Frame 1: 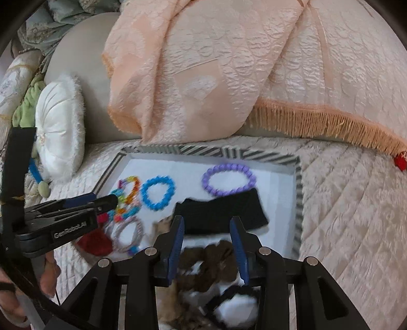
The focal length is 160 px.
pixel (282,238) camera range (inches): 6
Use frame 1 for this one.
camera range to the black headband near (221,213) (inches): 7
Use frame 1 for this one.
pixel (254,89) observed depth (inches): 9
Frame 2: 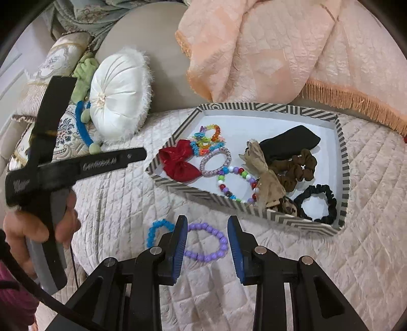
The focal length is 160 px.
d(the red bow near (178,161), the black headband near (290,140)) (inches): 8
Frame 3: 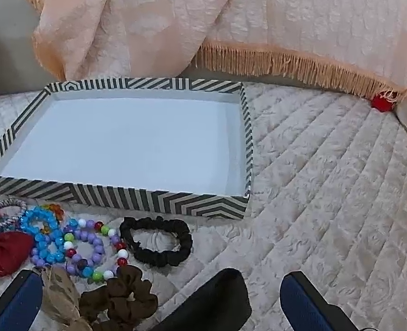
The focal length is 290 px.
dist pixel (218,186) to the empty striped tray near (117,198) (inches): 4
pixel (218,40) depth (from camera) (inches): 18
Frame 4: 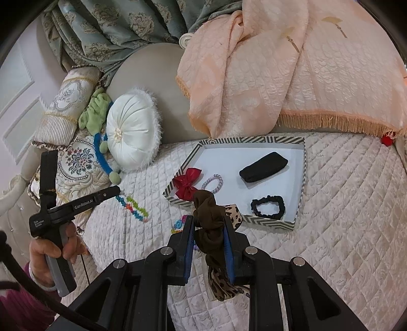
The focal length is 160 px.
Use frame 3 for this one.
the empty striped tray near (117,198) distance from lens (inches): 11
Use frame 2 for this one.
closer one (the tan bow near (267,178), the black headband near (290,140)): tan bow
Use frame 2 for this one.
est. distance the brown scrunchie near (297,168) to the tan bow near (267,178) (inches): 2
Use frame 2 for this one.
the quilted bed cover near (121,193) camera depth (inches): 13
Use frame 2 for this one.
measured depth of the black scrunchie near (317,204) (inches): 7
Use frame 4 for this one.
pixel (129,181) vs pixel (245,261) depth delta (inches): 23
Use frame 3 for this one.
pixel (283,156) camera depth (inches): 14
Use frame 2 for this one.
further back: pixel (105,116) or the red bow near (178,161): pixel (105,116)
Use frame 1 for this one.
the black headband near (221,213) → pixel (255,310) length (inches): 5
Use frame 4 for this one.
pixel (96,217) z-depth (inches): 23
